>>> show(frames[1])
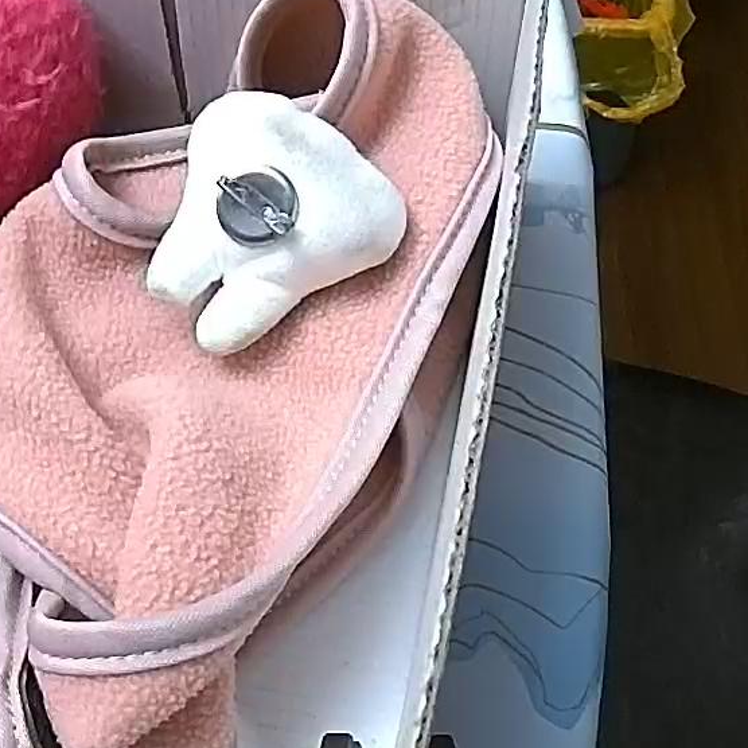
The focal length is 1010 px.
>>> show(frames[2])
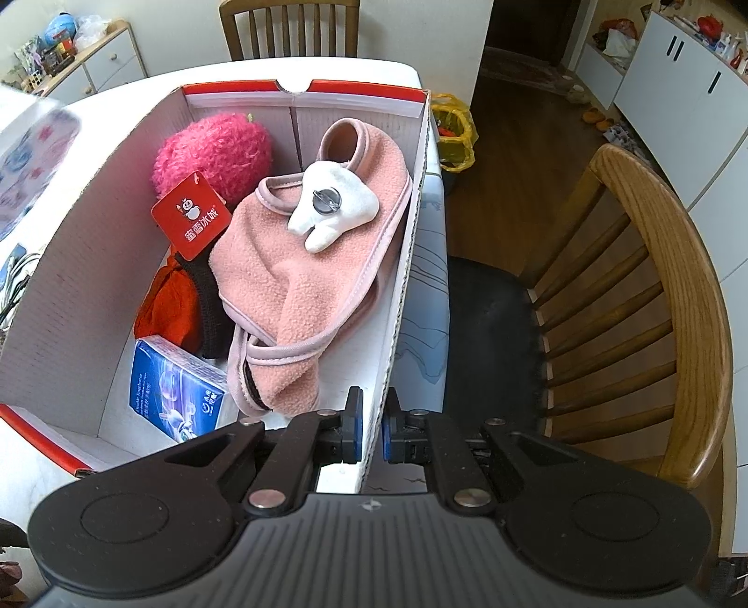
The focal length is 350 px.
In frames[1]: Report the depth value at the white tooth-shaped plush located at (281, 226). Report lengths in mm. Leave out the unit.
207
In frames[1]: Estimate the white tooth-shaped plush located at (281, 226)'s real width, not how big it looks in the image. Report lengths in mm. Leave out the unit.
54
